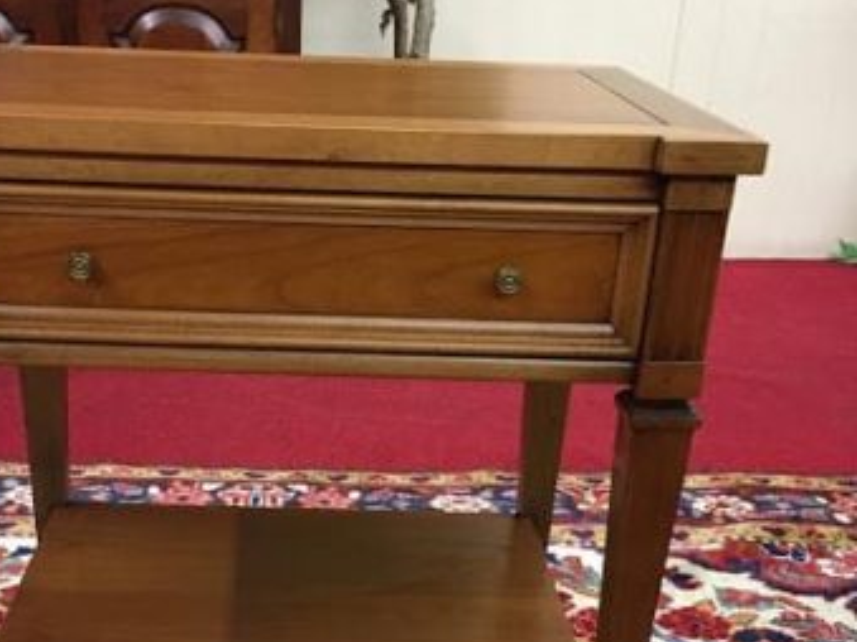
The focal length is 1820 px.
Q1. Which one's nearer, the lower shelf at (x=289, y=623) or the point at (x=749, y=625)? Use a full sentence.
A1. In the comparison between the lower shelf at (x=289, y=623) and the point at (x=749, y=625), the closer to the camera is the lower shelf at (x=289, y=623).

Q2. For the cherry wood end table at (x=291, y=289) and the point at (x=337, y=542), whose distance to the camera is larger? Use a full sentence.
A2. Given the cherry wood end table at (x=291, y=289) and the point at (x=337, y=542), the farther one from the lens is the point at (x=337, y=542).

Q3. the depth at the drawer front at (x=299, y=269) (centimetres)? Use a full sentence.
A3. The z-distance from the camera to the drawer front at (x=299, y=269) is 113.4 centimetres.

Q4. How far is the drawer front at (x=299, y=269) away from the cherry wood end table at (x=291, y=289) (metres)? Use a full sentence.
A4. A string stretched from the drawer front at (x=299, y=269) to the cherry wood end table at (x=291, y=289) would measure 0.014 metres.

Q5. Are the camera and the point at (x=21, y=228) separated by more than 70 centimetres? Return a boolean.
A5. true

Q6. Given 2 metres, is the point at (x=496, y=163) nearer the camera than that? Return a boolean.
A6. true

